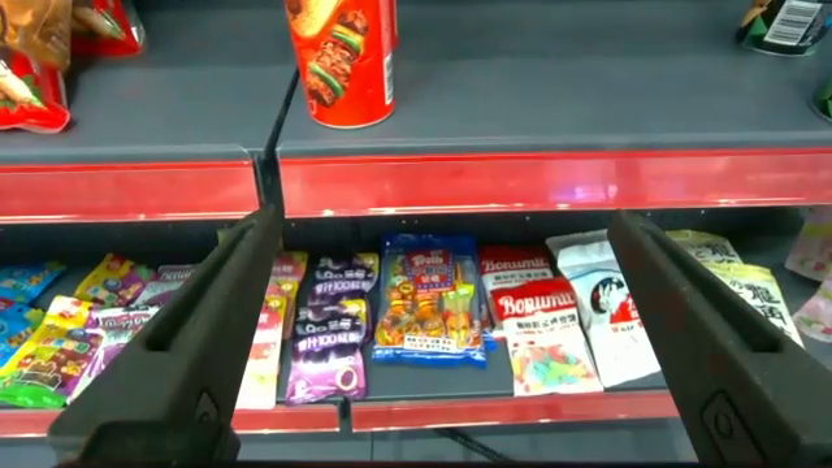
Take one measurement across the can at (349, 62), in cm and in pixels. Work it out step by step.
Actual size ≈ 6.2 cm
Opposite edges: (298, 65), (391, 61)
Apparent size = √((391 - 298)² + (65 - 61)²) = 93 px
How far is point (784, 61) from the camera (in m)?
0.381
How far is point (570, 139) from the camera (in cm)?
28.8
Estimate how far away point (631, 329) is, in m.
0.624
